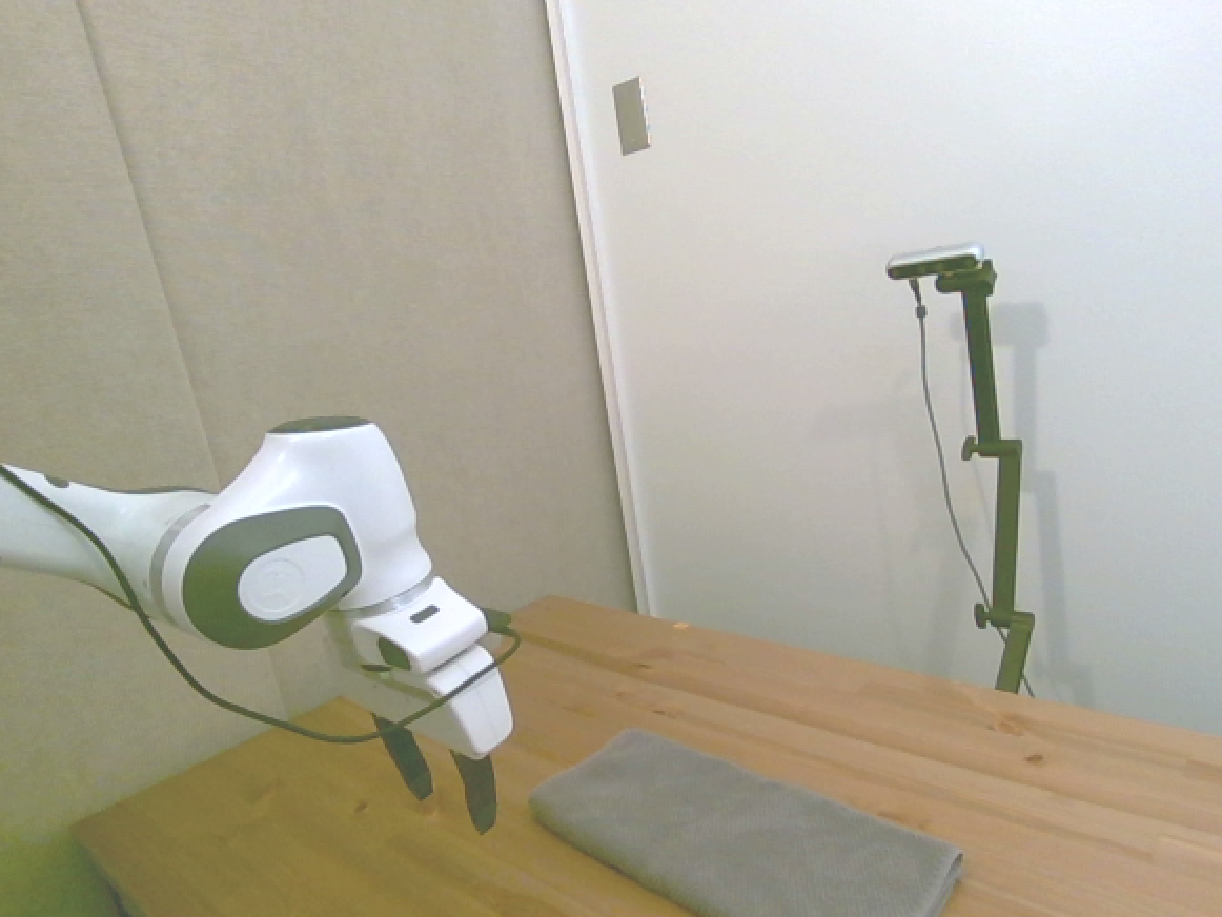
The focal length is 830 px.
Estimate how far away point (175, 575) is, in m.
0.512
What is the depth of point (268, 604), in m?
0.518
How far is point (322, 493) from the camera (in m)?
0.558
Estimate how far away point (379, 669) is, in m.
0.630
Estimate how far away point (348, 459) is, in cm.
57.0
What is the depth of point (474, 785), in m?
0.654
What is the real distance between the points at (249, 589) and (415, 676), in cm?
13.5
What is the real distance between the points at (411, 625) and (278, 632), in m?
0.093
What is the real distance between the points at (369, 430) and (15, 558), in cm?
22.2
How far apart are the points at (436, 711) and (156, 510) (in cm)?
23.8
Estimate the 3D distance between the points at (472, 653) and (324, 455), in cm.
17.3
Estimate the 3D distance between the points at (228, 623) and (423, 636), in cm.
12.5
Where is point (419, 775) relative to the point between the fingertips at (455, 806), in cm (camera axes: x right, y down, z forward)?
-3.6, -2.1, 1.7
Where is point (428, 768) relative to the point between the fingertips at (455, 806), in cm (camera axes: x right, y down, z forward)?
-3.0, -2.5, 2.3
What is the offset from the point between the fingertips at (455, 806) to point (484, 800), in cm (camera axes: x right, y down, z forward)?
3.5, -2.1, -4.3
